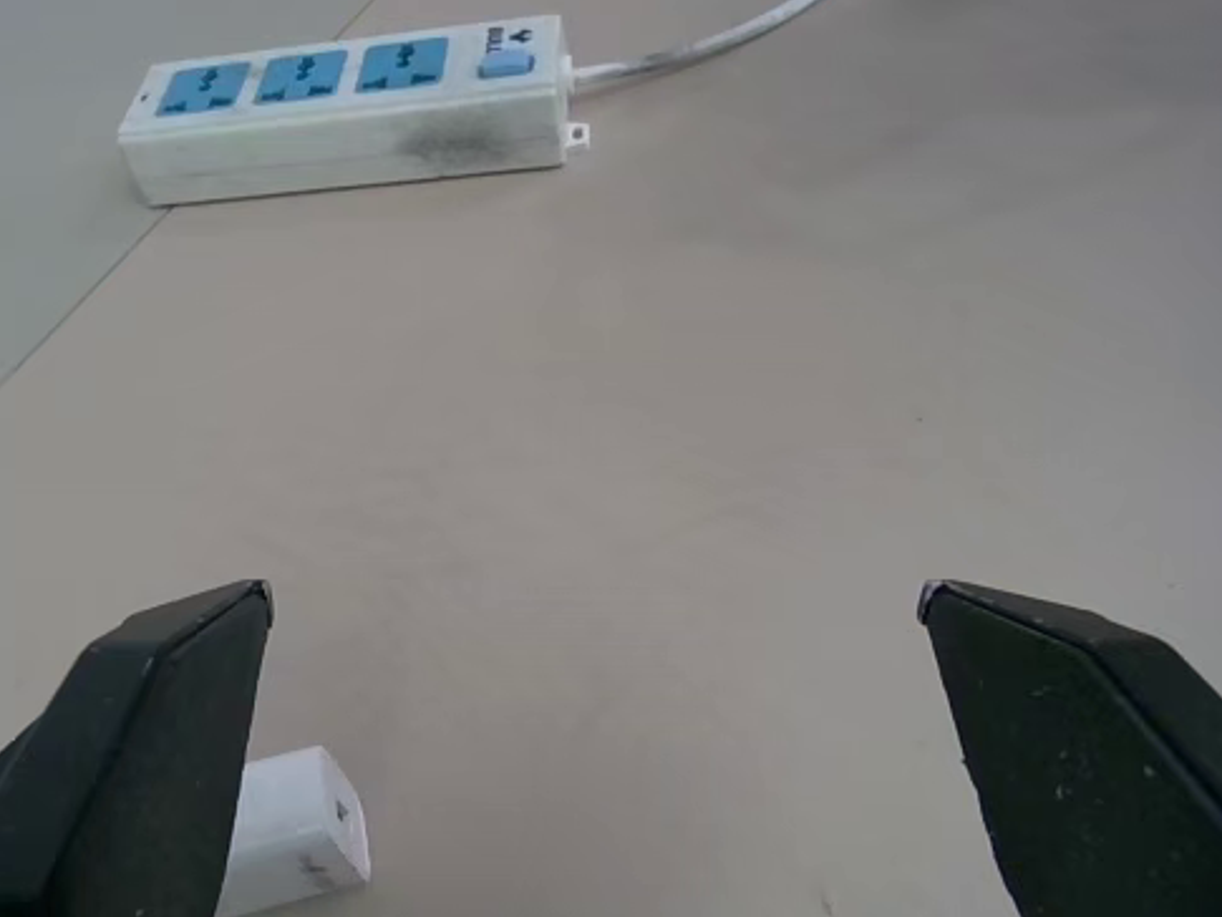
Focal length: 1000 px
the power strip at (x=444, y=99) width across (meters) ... 0.056
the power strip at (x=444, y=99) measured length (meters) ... 0.175
